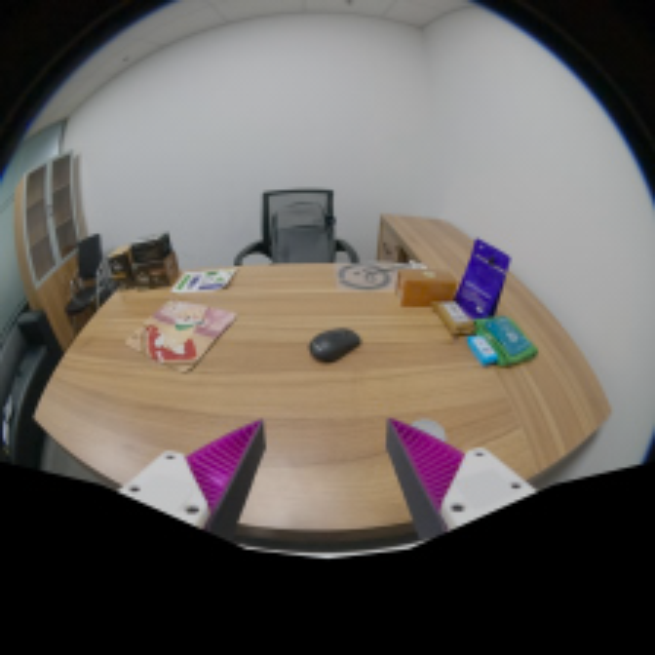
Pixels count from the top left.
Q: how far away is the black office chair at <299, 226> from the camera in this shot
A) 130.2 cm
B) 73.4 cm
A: A
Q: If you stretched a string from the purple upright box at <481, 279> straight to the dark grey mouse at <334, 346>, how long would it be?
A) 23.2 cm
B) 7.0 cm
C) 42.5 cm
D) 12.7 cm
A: C
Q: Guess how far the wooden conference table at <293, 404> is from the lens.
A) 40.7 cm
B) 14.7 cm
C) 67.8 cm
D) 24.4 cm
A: A
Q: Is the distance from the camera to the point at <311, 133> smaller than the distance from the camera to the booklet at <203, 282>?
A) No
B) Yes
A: A
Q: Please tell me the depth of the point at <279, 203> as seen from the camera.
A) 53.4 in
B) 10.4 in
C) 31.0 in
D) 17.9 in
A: A
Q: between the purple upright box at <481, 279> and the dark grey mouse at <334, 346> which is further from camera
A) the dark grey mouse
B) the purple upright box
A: B
